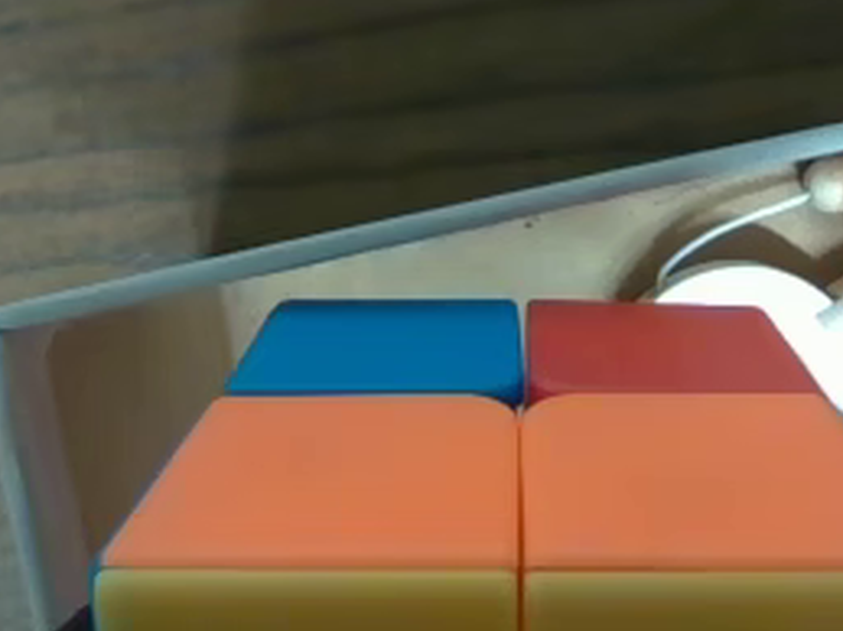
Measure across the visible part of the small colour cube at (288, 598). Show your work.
Real size ~ 2.6 cm
Edges: (96, 598), (515, 598)
Size in the image = 515 - 96 = 419 px
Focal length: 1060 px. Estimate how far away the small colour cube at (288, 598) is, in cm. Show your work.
Depth = focal length * real size / size in the image = 1060 * 2.6 / 419 = 6.6 cm
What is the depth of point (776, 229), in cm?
20.4
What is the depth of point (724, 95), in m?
0.208
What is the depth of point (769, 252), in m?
0.203
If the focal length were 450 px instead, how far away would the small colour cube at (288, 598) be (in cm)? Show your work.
Depth = focal length * real size / size in the image = 450 * 2.6 / 419 = 2.8 cm
